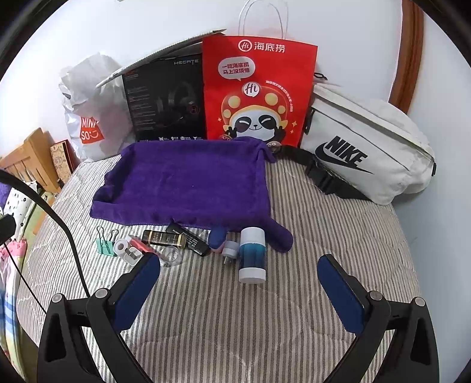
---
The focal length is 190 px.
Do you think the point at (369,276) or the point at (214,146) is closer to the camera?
point at (369,276)

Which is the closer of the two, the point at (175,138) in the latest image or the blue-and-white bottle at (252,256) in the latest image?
blue-and-white bottle at (252,256) in the latest image

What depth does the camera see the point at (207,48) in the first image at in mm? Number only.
282

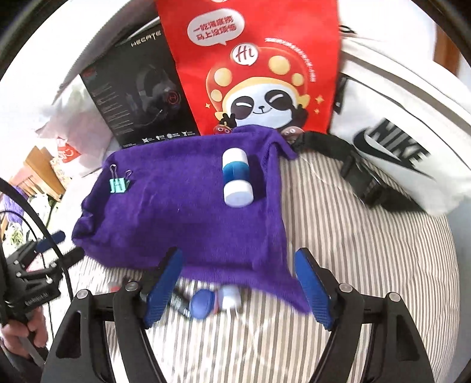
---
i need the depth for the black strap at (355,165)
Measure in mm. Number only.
209

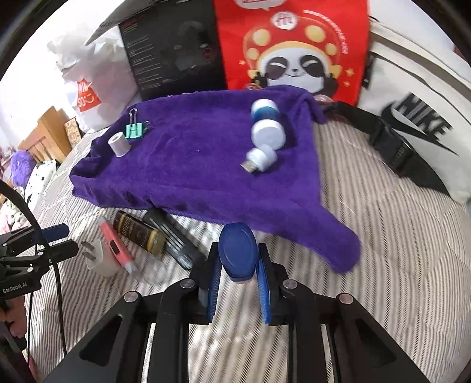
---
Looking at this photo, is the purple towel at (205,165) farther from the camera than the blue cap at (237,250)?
yes

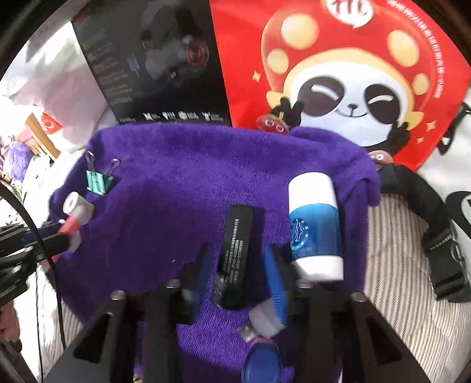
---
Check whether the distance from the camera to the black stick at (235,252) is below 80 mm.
no

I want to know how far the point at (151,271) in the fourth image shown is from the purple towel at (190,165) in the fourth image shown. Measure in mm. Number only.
108

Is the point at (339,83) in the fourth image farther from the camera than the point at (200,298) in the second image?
no

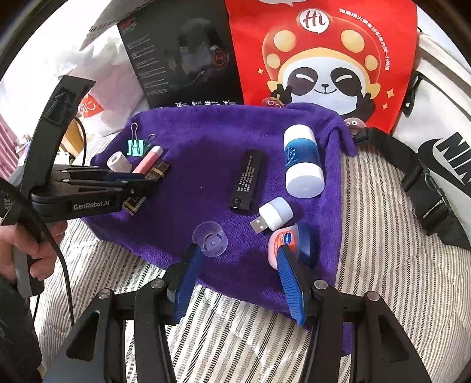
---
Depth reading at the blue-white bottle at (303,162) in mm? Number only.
152

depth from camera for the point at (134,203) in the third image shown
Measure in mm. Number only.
176

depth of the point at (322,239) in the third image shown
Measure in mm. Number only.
121

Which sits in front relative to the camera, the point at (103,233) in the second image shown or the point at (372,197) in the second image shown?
point at (372,197) in the second image shown

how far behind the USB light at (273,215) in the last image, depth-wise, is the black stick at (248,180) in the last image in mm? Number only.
36

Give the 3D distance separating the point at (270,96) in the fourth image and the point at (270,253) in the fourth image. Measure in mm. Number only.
125

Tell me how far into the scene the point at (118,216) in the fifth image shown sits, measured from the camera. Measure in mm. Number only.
199

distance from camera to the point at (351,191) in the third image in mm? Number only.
169

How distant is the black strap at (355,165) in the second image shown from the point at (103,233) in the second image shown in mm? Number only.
406

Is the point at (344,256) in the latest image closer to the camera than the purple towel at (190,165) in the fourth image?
yes

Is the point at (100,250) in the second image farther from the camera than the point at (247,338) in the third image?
yes

